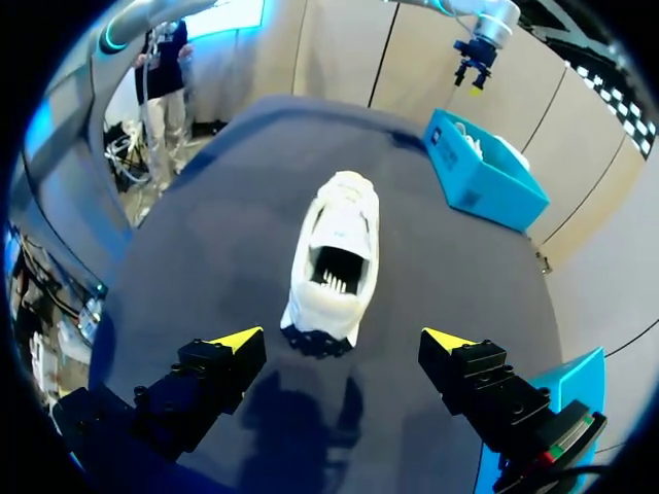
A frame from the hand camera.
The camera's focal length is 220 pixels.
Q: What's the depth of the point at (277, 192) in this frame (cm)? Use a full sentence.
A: From the lens, the point at (277, 192) is about 38.0 cm away.
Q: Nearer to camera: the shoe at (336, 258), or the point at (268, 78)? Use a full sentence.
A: Between the shoe at (336, 258) and the point at (268, 78), the one more in the foreground is the shoe at (336, 258).
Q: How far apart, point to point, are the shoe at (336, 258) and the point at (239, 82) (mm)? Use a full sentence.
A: The Euclidean distance from the shoe at (336, 258) to the point at (239, 82) measures 2288 mm.
